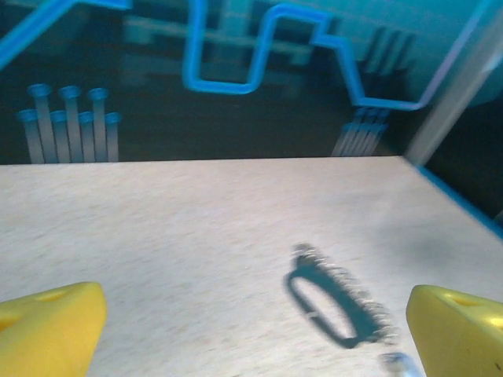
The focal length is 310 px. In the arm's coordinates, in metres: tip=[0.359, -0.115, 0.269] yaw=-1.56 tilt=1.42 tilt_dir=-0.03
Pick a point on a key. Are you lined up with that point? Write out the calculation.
Key: at (394, 363)
Going straight down, the gripper lands: below the picture
Error right in the picture ≈ 0.240 m
Error up in the picture ≈ 0.120 m
Picture right, in the arm's axes = (cos(yaw), sin(yaw)) = (cos(-1.56), sin(-1.56)) = (0.011, -1.000)
Picture up, in the arm's axes = (-sin(yaw), cos(yaw)) = (1.000, 0.011)
Move = error right × picture right + error up × picture up = 0.240 × (0.011, -1.000) + 0.120 × (1.000, 0.011) = (0.123, -0.239) m
New position = tip + move = (0.359, -0.115) + (0.123, -0.239) = (0.482, -0.354) m
Length of the move = √(0.123² + (-0.239)²) = 0.269 m
Lined up (within 0.02 m)? 0.269 ≥ 0.02, so no
